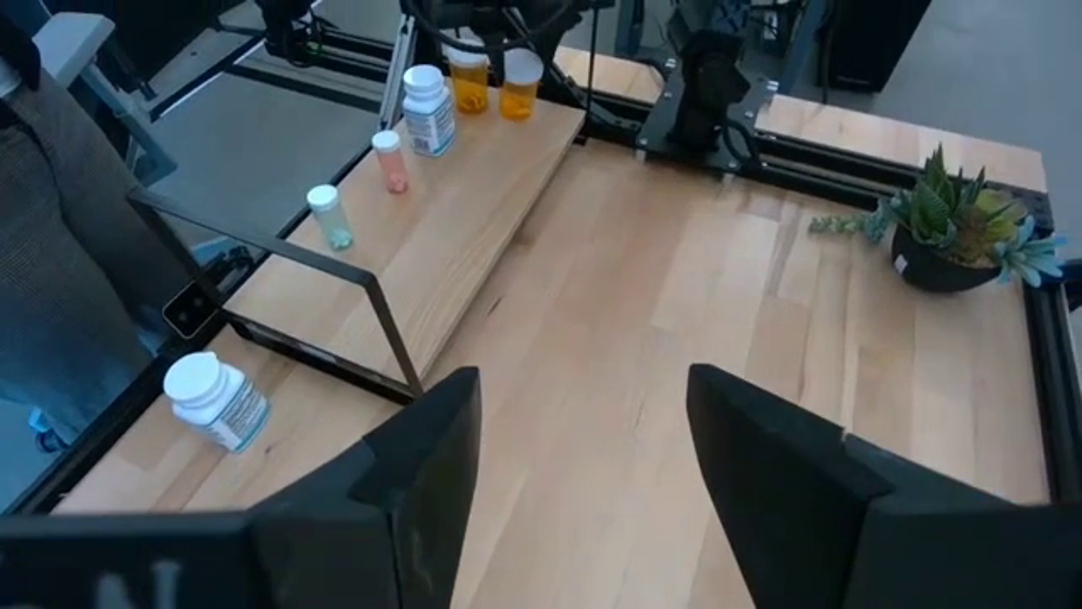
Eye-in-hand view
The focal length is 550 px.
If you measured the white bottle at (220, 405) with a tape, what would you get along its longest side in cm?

about 8.7 cm

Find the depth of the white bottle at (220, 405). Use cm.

about 40.8 cm

